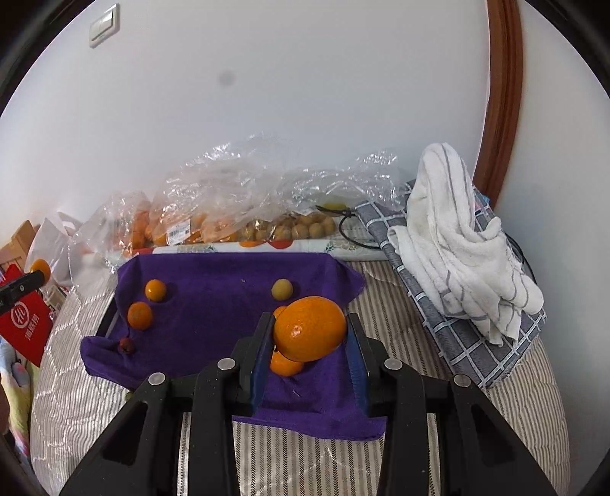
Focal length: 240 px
**Question:** How far does the crumpled white towel near (457,244) lie from the point of view of this shot? Tell me briefly.
**Answer:** About 222mm.

**Question:** Can you see whether the striped quilt near (400,316) or the checked cloth near (469,343) is farther from the camera? Tell me briefly.
**Answer:** The striped quilt is further away.

**Question:** Check if the surface at (370,444) is closer to camera than the purple cloth near (214,305). Write 1 for yes and 0 for no.
**Answer:** 1

**Question:** Checking: how far is the crumpled white towel near (457,244) from the surface at (302,193)? Tell me briefly.
**Answer:** Approximately 216mm.

**Question:** How far from the camera would you say the surface at (318,179) is? Tell me briefly.
**Answer:** Approximately 313mm.

**Question:** Estimate depth: the surface at (474,209). Tell me briefly.
**Answer:** Approximately 229mm.

**Question:** How far away does the surface at (302,193) sit from the point where this was shot? Tell me briefly.
**Answer:** It's 325mm away.

**Question:** The surface at (270,146): less than 800mm from camera? Write 1 for yes and 0 for no.
**Answer:** 1

